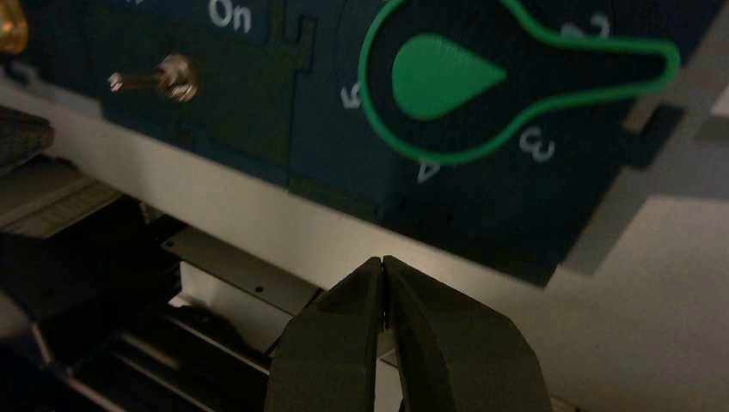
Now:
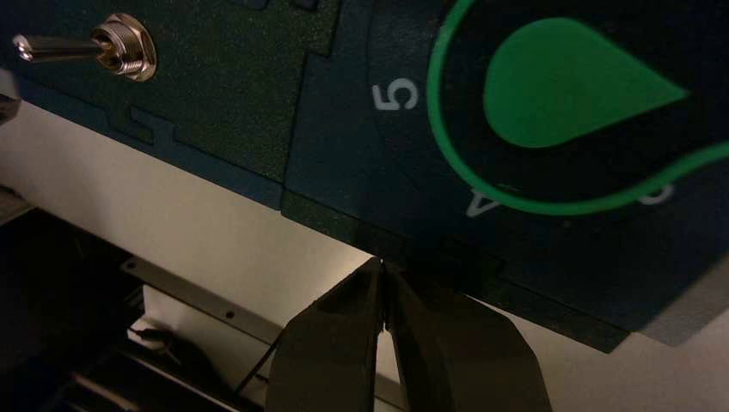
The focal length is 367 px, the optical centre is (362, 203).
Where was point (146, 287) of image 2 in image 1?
[183, 263]
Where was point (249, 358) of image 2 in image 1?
[275, 330]
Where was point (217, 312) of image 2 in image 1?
[247, 287]
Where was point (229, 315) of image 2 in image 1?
[258, 289]
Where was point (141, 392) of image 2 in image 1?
[177, 349]
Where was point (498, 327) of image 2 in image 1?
on the gripper
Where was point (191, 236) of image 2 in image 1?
[221, 192]
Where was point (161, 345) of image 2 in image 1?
[196, 320]
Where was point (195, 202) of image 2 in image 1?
hidden
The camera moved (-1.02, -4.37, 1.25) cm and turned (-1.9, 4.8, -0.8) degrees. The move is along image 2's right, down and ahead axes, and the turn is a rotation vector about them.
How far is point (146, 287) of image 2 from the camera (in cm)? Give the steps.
Match in image 1: (183, 263)
Lens distortion: small
Corrected for the turn = (183, 263) rotated by (1.9, -4.8, 0.8) degrees = (143, 250)
Shift in y = 250 - 287 = -37 px
Pixels from centre = 250 - 203 = 47 px
Depth = (focal length * move down - pixels from centre * move ahead) / shift = (367 * (-4.37) - 47 * 1.25) / (-37) = (-1603.79 - 58.75) / (-37) = -1662.54 / (-37) = 44.9 cm
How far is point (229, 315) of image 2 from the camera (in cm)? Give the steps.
Match in image 1: (258, 289)
Lens distortion: small
Corrected for the turn = (258, 289) rotated by (1.9, -4.8, 0.8) degrees = (224, 277)
Shift in y = 277 - 315 = -38 px
Pixels from centre = 277 - 203 = 74 px
Depth = (focal length * move down - pixels from centre * move ahead) / shift = (367 * (-4.37) - 74 * 1.25) / (-38) = (-1603.79 - 92.5) / (-38) = -1696.29 / (-38) = 44.6 cm
